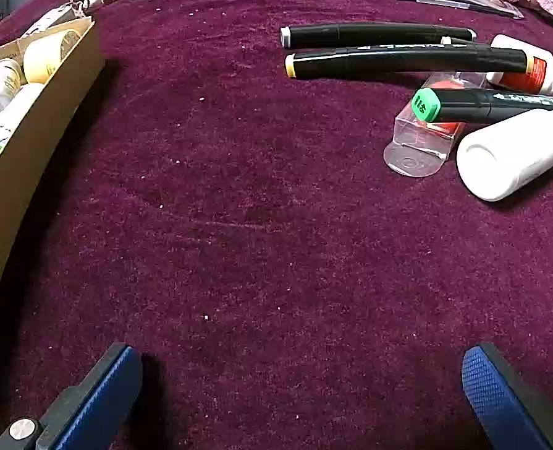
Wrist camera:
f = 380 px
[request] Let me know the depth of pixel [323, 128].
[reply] Approximately 7.0 inches.
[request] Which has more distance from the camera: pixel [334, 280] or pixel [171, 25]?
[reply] Pixel [171, 25].
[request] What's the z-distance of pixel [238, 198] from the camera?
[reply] Approximately 6.0 inches.
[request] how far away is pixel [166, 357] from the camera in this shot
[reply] Approximately 4.5 inches.
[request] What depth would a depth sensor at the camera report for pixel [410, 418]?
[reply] Approximately 3.8 inches.
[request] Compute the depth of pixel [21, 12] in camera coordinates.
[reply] Approximately 16.1 inches.
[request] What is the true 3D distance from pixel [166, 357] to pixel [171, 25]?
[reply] Approximately 10.6 inches.
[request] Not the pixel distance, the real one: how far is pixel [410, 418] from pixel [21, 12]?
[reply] Approximately 25.6 inches.
